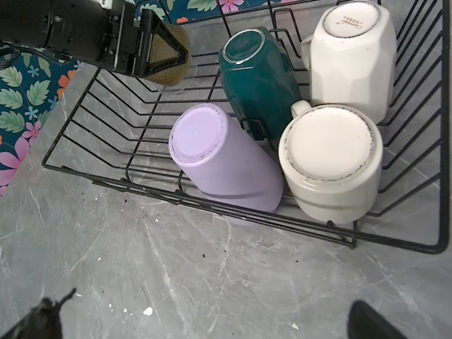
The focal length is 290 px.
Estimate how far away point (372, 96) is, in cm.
28.2
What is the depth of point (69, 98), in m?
0.734
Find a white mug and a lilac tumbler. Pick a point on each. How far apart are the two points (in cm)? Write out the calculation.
White mug: at (332, 141), depth ≈ 24.9 cm
Lilac tumbler: at (213, 150), depth ≈ 24.0 cm
Difference in the image plane ≈ 10.1 cm
Depth difference = 24.9 - 24.0 = 0.9 cm
Distance = √(difference in the image plane² + depth difference²) = √(10.1² + 0.9²) = 10.1 cm
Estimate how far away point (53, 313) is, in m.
0.092
